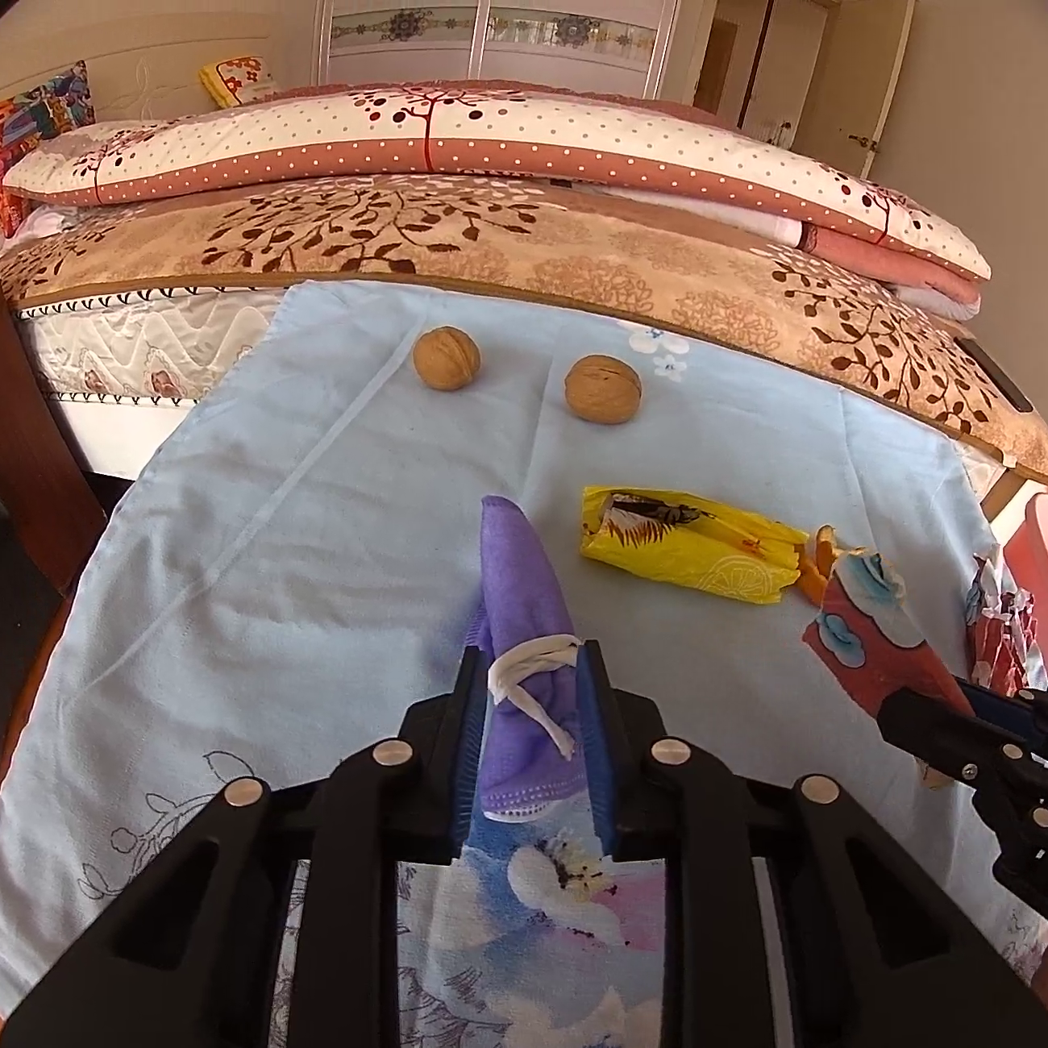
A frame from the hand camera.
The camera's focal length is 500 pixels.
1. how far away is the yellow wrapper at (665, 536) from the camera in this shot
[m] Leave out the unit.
0.179
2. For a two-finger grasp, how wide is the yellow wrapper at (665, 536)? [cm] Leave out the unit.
3.5
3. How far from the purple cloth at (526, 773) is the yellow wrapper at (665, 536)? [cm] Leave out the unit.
9.9
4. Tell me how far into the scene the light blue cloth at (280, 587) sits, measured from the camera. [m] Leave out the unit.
0.168
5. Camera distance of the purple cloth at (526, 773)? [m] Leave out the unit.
0.120
